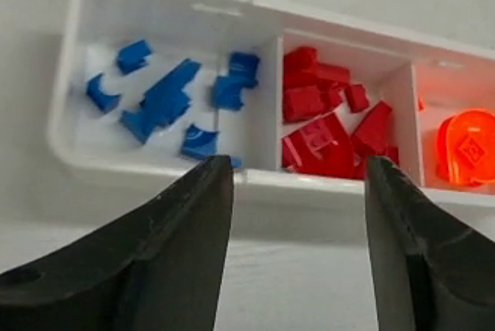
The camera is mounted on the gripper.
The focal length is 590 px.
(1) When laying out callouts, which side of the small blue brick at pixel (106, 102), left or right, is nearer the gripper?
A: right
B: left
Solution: A: right
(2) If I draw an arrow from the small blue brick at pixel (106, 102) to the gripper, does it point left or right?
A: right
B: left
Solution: A: right
